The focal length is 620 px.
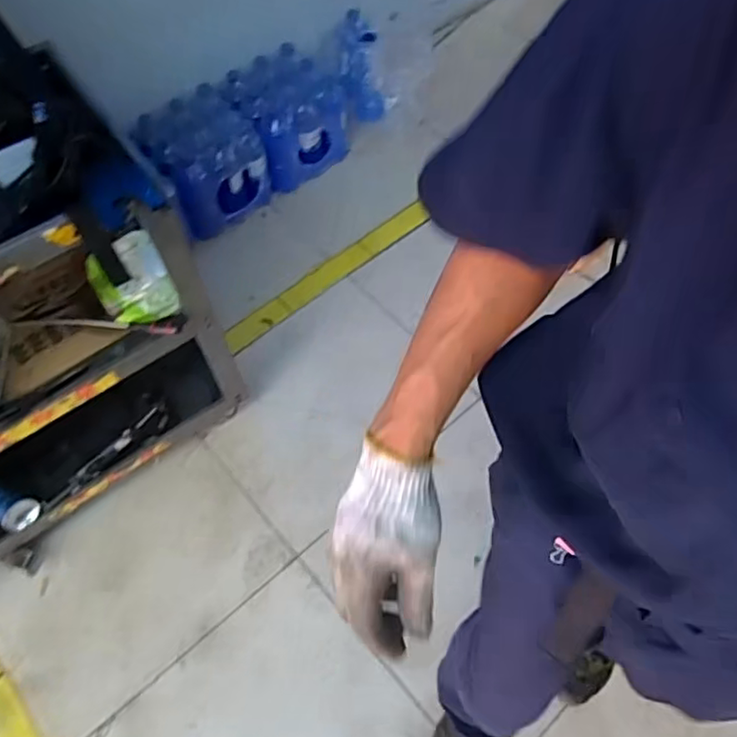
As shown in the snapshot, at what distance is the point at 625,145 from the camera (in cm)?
24.6

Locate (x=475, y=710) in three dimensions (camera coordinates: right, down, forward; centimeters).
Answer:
(14.6, 46.8, 83.8)

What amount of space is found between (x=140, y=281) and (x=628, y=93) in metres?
1.049

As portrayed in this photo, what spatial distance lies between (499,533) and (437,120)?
1.815 meters

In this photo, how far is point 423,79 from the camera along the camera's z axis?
2098 millimetres

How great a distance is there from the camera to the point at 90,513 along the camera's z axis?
143.4cm

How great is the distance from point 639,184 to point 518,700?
67.0 cm

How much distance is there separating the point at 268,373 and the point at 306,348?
0.403ft

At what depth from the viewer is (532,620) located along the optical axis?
0.604m

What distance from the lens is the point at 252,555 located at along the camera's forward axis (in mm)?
1399

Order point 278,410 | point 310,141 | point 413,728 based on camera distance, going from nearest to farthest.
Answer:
point 413,728
point 278,410
point 310,141

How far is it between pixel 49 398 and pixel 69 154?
43.8cm

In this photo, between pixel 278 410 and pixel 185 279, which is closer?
pixel 185 279

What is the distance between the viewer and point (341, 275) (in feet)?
6.001

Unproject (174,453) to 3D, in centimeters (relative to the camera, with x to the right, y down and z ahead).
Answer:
(-47.3, 20.9, 151.1)

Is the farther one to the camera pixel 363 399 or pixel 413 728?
pixel 363 399

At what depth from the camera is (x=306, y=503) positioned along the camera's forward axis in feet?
4.809

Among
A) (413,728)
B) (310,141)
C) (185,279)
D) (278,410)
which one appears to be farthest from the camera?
(310,141)

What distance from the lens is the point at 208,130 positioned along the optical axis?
172.8cm

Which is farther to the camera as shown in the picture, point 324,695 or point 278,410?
point 278,410

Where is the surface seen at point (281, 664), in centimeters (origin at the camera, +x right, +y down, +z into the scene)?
(-17.8, 60.5, 126.0)

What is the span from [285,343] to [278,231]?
0.436 metres

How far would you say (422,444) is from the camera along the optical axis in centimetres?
44.3
